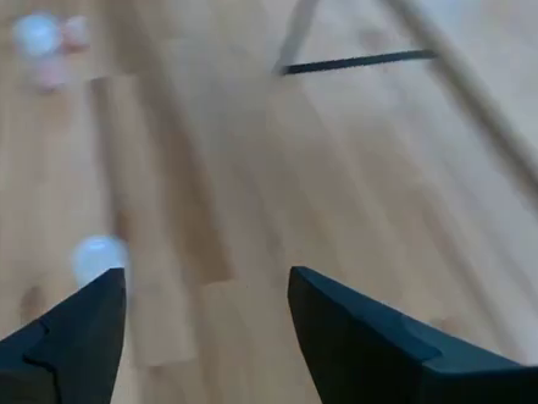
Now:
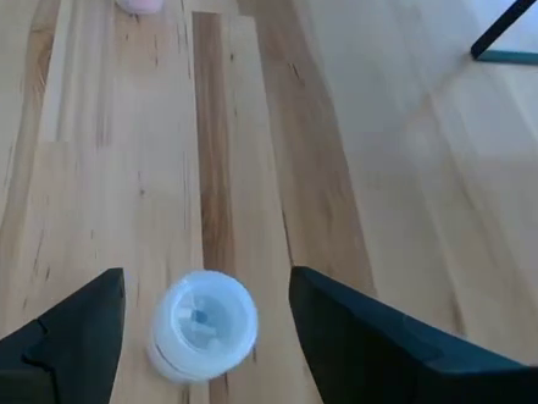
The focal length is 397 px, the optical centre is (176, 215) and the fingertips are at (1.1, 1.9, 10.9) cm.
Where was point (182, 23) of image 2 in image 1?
[83, 89]
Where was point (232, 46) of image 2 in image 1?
[117, 100]
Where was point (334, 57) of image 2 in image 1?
[189, 93]
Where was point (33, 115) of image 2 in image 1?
out of view
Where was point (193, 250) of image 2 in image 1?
[109, 233]
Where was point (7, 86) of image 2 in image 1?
out of view
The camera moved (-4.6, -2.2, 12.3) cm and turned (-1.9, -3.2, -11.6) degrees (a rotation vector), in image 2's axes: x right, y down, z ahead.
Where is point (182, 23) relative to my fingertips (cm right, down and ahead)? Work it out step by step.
Match in image 1: (83, 89)
Lens distortion: small
Without the rotation = (83, 89) rotated by (1.9, 3.2, 11.6) degrees = (133, 62)
Disparity in x = 133 - 182 = -49 px
Pixels from centre = 133 - 176 = -43 px
Depth = (focal length * move right - pixels from centre * move ahead) / disparity = (397 * (-4.6) - (-43) * 12.3) / (-49) = (-1826.2 - (-528.9)) / (-49) = -1297.3 / (-49) = 26.5 cm
Right of the camera = (x - centre x) * depth / focal length = (182 - 176) * 26.5 / 397 = 0.4 cm
Down from the camera = (y - centre y) * depth / focal length = (23 - 215) * 26.5 / 397 = -12.8 cm
Offset = (right, down, depth) - fingertips = (0.4, -12.8, 26.5) - (1.1, 1.9, 10.9) = (-0.7, -14.7, 15.6) cm
If I closed now, would that point be between the fingertips? no
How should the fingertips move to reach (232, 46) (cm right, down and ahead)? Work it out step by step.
Match in image 1: (117, 100)
Lens distortion: small
Without the rotation = (117, 100) rotated by (1.9, 3.2, 11.6) degrees = (165, 79)
Disparity in x = 165 - 232 = -67 px
Pixels from centre = 165 - 176 = -11 px
Depth = (focal length * move right - pixels from centre * move ahead) / disparity = (397 * (-4.6) - (-11) * 12.3) / (-67) = (-1826.2 - (-135.3)) / (-67) = -1690.9 / (-67) = 25.2 cm
Right of the camera = (x - centre x) * depth / focal length = (232 - 176) * 25.2 / 397 = 3.6 cm
Down from the camera = (y - centre y) * depth / focal length = (46 - 215) * 25.2 / 397 = -10.7 cm
Offset = (right, down, depth) - fingertips = (3.6, -10.7, 25.2) - (1.1, 1.9, 10.9) = (2.5, -12.6, 14.3) cm
If I closed now, would that point be between the fingertips? no
